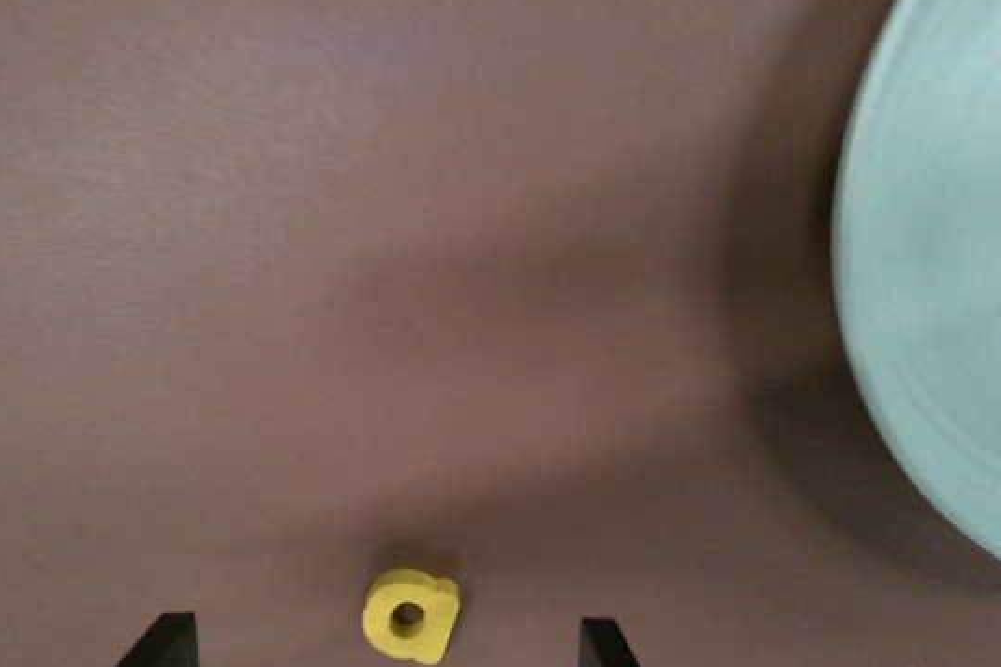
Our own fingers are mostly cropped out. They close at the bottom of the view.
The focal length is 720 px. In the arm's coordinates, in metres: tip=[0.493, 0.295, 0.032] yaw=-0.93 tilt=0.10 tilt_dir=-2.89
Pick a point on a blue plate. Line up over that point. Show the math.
Blue plate: pixel (933, 191)
Spot straight below the gripper: (408, 558)
Error right in the picture ≈ 0.130 m
Error up in the picture ≈ 0.099 m
Picture right, in the arm's axes = (cos(yaw), sin(yaw)) = (cos(-0.93), sin(-0.93)) = (0.598, -0.802)
Picture up, in the arm's axes = (-sin(yaw), cos(yaw)) = (0.802, 0.598)
Move = error right × picture right + error up × picture up = 0.130 × (0.598, -0.802) + 0.099 × (0.802, 0.598) = (0.157, -0.045) m
New position = tip + move = (0.493, 0.295) + (0.157, -0.045) = (0.650, 0.250) m
Length of the move = √(0.157² + (-0.045)²) = 0.163 m
Lined up to begin with (within 0.02 m)? 0.163 ≥ 0.02, so no
